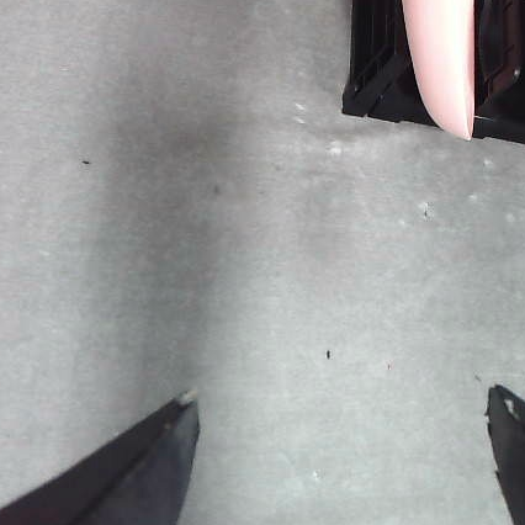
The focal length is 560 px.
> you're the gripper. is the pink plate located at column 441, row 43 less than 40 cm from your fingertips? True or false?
true
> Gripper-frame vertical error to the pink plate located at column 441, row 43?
up: 7.9 cm
